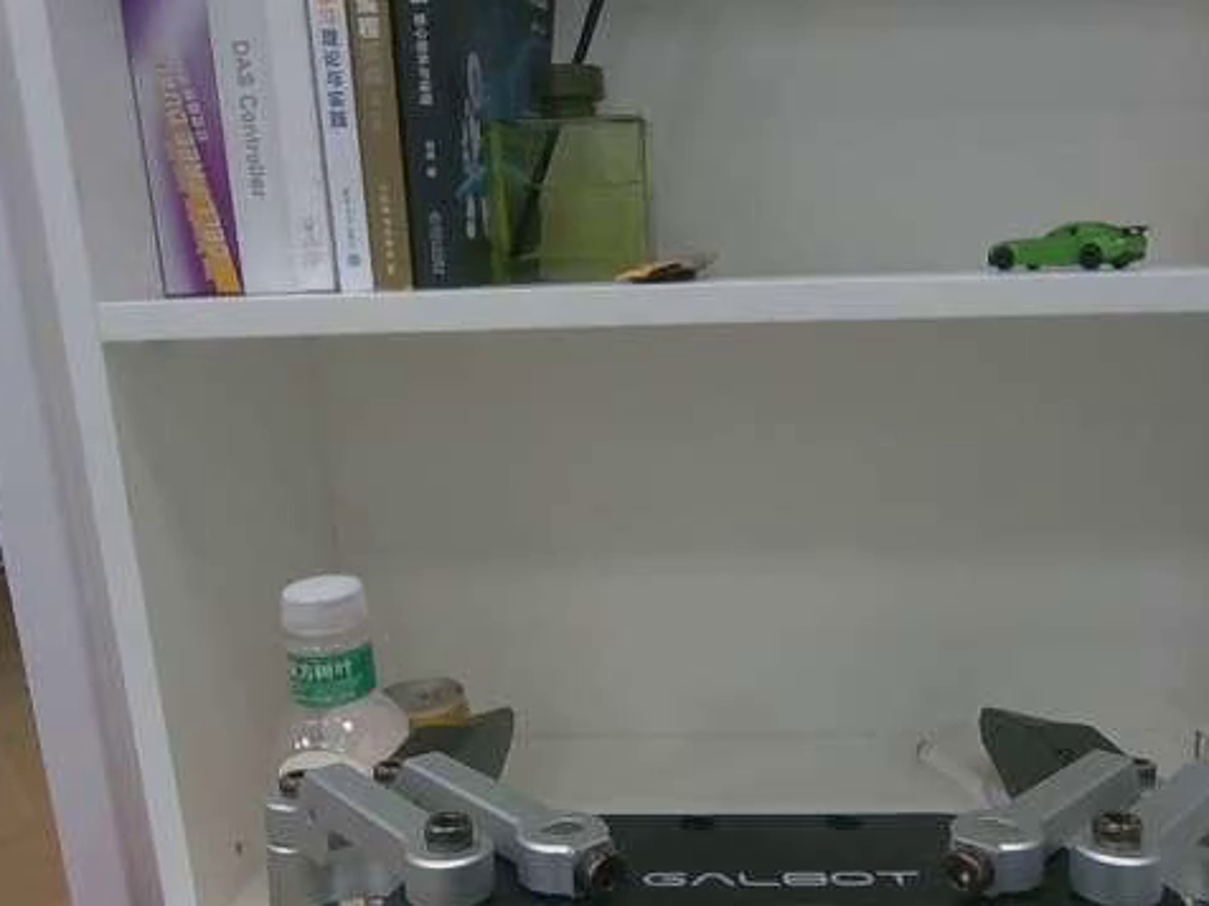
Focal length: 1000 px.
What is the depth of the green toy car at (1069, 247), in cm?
50.7
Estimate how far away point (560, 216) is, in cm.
56.0
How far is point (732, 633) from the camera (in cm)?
74.9
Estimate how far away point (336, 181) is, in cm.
50.1
